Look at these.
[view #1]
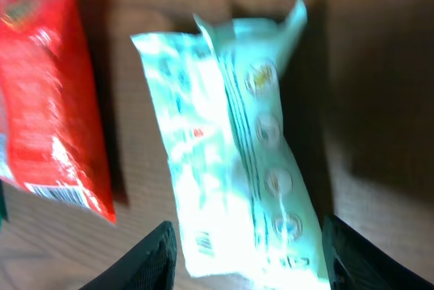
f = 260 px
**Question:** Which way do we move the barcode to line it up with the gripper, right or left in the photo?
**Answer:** Right.

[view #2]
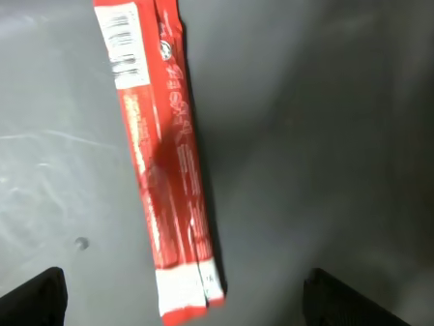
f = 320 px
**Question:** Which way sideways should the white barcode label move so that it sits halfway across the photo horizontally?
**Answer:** Right.

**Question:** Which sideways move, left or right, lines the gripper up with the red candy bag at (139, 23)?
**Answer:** Left.

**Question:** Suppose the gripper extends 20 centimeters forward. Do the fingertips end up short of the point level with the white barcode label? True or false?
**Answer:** False.

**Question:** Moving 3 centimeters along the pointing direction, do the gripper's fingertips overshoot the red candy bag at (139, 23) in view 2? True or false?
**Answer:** False.

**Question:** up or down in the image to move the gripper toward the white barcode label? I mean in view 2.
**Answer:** Up.

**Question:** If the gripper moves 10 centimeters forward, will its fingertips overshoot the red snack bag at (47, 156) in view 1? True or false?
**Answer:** True.

